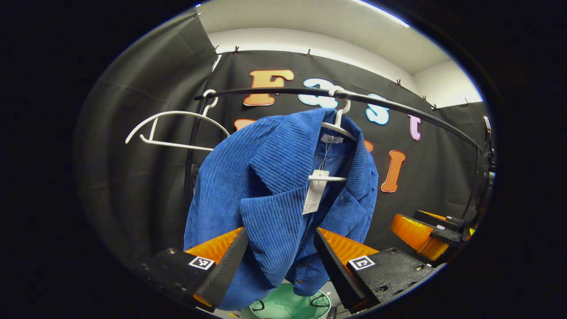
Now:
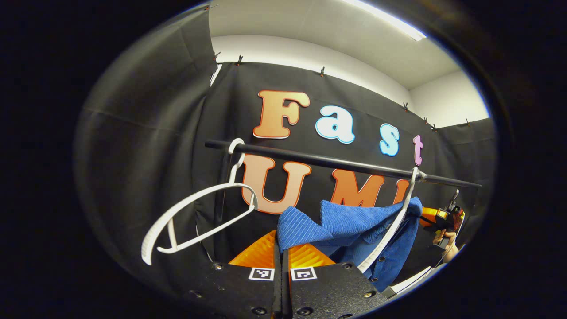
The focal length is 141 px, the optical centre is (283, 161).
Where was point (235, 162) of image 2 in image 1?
[208, 103]
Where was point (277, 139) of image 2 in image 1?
[263, 106]
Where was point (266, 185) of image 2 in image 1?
hidden
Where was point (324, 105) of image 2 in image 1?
[307, 78]
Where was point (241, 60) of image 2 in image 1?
[237, 49]
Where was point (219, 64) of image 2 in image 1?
[219, 54]
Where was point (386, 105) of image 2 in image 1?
[375, 80]
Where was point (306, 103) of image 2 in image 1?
[291, 77]
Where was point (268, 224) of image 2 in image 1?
hidden
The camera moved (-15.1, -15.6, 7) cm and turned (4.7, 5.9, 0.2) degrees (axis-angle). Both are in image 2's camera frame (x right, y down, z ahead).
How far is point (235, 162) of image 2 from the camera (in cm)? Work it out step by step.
Match in image 1: (208, 103)
Lens distortion: too large to triangulate
Depth by eye ≈ 25.1 cm
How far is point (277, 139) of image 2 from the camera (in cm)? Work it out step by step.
Match in image 1: (263, 106)
Lens distortion: too large to triangulate
Depth by eye ≈ 62.8 cm
